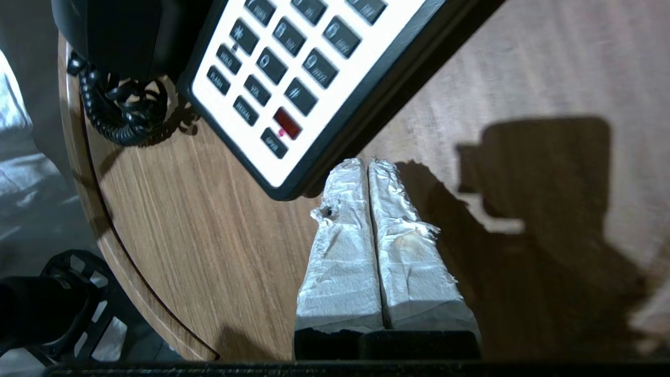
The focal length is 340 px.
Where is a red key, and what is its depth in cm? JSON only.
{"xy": [282, 118], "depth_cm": 15.1}
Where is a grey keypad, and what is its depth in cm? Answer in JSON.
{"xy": [345, 41], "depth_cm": 13.0}
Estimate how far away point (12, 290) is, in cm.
39.8
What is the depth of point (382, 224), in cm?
9.2
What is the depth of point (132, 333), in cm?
47.7
